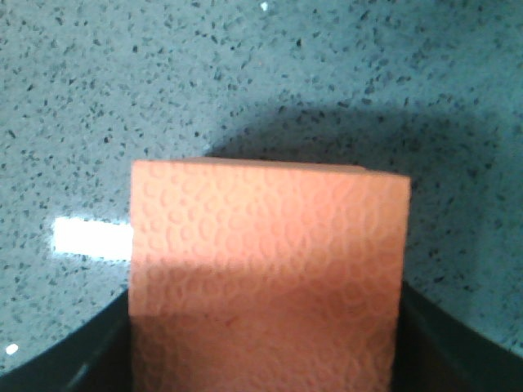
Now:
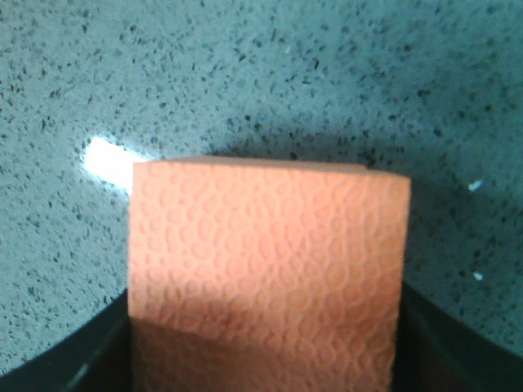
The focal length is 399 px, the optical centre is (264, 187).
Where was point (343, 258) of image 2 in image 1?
moved
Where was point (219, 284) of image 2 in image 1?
moved
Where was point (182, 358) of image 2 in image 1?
moved
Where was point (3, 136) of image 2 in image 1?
out of view
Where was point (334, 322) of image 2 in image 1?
moved
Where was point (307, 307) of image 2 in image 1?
moved
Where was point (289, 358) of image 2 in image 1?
moved
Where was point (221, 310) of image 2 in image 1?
moved
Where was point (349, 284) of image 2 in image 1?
moved
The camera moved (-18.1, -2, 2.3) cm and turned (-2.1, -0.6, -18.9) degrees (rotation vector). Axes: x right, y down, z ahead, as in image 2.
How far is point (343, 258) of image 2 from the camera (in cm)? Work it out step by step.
Same point in image 1: it moved, so can't triangulate
Depth ≈ 7.5 cm
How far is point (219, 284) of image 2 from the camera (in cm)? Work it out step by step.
Same point in image 1: it moved, so can't triangulate
Depth ≈ 7.7 cm
